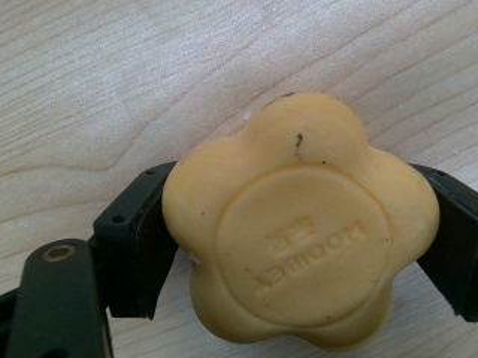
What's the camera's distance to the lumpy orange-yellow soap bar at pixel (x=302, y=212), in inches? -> Depth: 2.4 inches.
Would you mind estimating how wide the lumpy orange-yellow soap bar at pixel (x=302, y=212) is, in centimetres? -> 5.5 centimetres, roughly.
